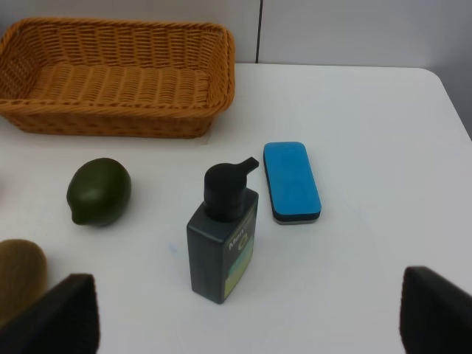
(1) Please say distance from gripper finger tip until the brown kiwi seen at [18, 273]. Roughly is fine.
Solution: Roughly 31 cm
